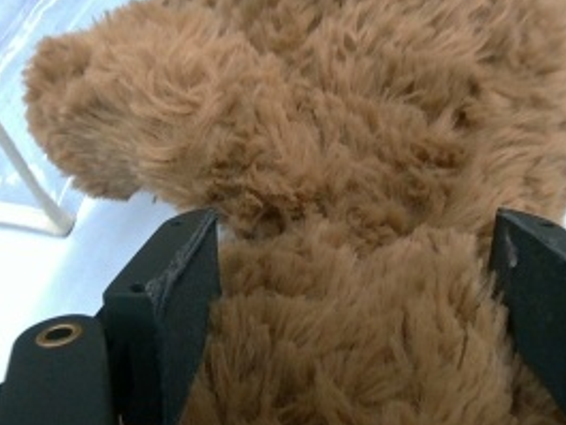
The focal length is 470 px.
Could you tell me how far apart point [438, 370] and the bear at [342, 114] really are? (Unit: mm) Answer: 77 mm
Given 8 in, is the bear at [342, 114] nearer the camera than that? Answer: yep
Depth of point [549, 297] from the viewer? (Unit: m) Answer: 0.080 m
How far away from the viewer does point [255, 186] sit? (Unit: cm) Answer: 12.3 cm
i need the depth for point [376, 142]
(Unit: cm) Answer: 13.1 cm
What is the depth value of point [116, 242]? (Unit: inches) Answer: 9.5 in
